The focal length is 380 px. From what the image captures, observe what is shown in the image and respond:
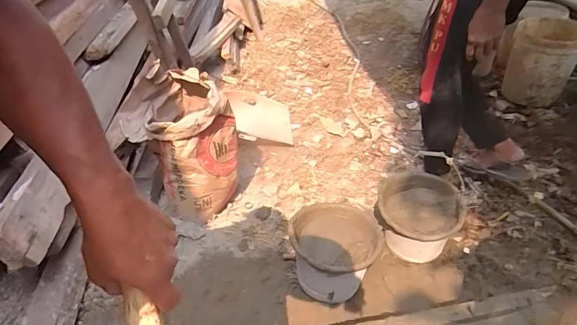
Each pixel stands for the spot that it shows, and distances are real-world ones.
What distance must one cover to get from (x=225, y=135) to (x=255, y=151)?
447 mm

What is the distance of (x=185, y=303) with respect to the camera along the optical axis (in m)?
1.141

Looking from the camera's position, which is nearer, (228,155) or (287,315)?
(287,315)

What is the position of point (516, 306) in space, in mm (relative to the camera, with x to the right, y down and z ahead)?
(576, 364, 968)

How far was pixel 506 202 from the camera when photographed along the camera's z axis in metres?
1.447

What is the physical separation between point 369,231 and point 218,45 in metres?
1.708

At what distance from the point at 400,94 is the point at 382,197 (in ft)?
3.516

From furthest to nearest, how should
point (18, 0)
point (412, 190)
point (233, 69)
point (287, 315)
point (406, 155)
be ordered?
point (233, 69) → point (406, 155) → point (412, 190) → point (287, 315) → point (18, 0)

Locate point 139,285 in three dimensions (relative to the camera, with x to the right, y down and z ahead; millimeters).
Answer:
(-146, 121, 376)

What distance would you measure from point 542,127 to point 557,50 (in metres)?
0.378

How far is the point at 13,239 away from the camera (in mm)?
1005

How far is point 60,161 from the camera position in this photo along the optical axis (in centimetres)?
34.5

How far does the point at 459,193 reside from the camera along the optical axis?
125.0 cm

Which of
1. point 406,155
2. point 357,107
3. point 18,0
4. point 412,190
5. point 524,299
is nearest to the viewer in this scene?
point 18,0

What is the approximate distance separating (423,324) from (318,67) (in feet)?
5.818

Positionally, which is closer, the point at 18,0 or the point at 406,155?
the point at 18,0

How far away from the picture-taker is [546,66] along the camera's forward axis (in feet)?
6.073

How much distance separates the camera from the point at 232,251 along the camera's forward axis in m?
1.320

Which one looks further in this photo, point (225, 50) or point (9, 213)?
point (225, 50)

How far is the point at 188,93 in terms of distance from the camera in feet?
4.640

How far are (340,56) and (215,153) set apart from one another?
1516mm

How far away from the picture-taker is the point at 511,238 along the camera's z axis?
1.322m

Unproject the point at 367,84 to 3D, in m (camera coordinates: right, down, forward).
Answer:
(0.464, -0.461, 2.261)
